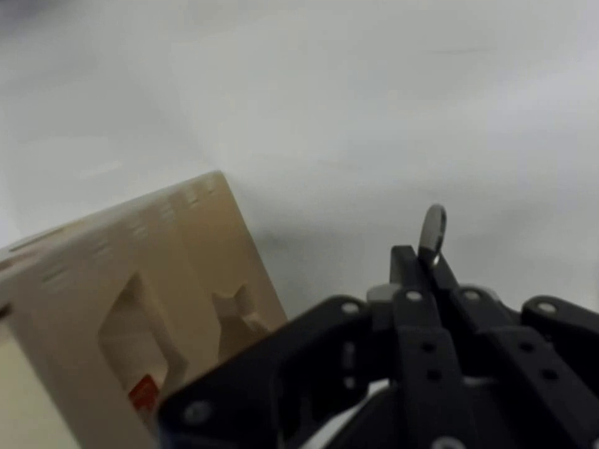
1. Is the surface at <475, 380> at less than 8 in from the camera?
yes
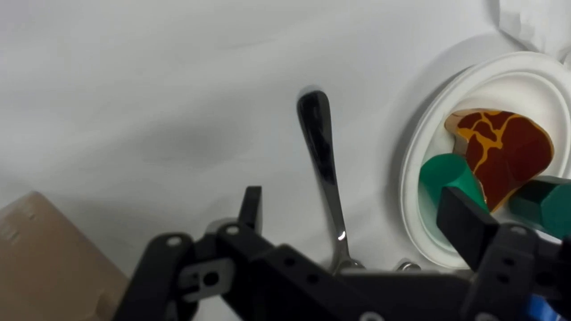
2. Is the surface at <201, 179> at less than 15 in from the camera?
yes
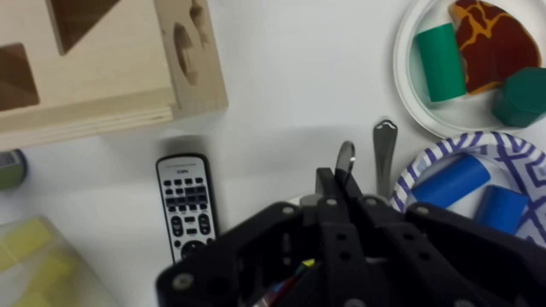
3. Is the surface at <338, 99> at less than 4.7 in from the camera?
no
